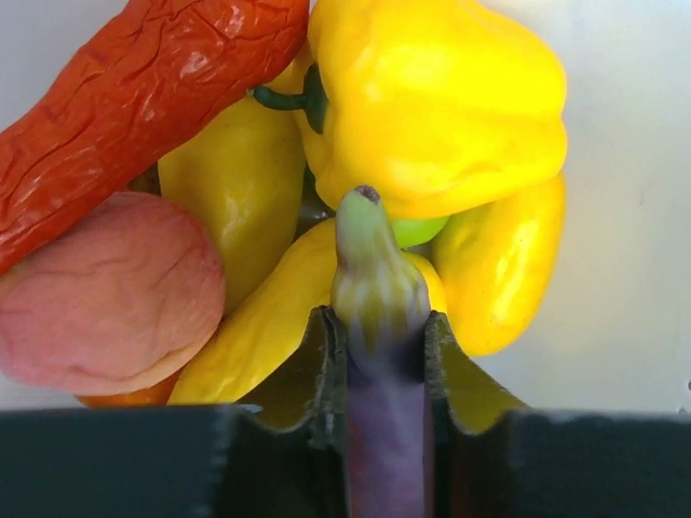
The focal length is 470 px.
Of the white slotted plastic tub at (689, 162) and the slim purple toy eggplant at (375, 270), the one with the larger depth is the white slotted plastic tub.
